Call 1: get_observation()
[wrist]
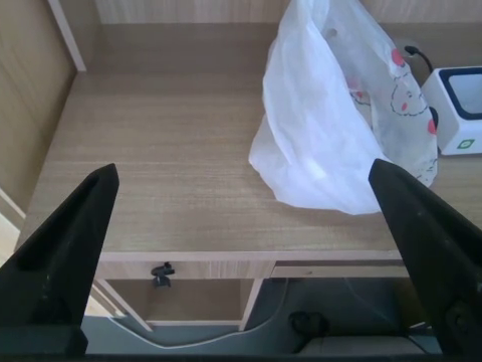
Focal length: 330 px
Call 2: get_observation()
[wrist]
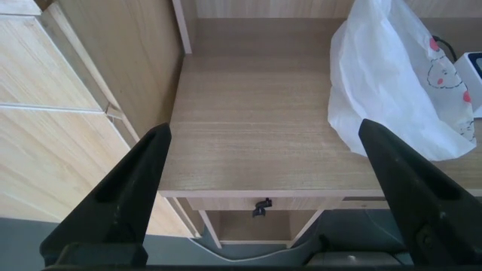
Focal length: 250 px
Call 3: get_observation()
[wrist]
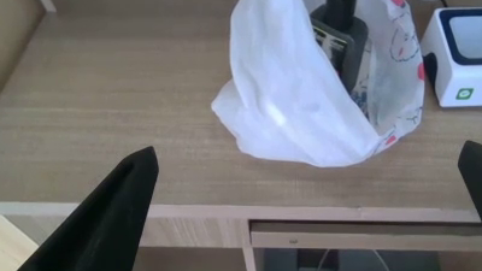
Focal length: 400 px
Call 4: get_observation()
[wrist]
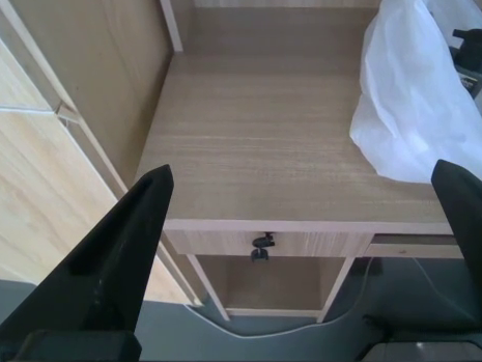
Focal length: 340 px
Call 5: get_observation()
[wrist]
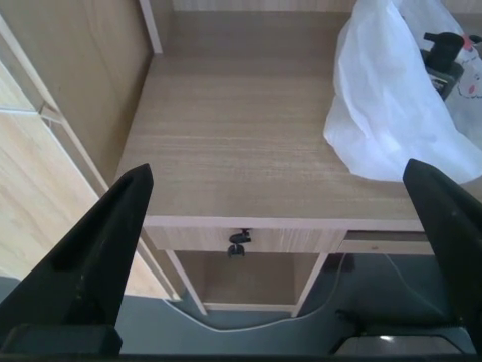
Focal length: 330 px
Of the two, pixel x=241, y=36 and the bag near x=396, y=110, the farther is pixel x=241, y=36.
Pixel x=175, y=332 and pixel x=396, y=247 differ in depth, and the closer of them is pixel x=396, y=247.
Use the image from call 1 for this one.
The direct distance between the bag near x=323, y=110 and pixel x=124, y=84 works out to 33.3 centimetres.
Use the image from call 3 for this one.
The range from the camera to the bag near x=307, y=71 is 38.9 centimetres.
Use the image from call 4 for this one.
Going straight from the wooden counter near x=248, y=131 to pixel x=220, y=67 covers 15.1 centimetres.
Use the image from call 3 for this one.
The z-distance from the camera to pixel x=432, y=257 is 106.2 centimetres.
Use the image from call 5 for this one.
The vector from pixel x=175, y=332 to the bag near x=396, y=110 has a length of 90.0 centimetres.
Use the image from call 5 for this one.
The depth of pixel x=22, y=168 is 46.2 centimetres.
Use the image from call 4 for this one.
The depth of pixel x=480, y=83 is 39.9 centimetres.
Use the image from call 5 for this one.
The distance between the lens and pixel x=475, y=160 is 36.8 centimetres.
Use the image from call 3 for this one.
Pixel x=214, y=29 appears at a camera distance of 59.9 centimetres.
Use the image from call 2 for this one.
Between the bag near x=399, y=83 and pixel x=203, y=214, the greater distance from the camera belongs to pixel x=203, y=214.
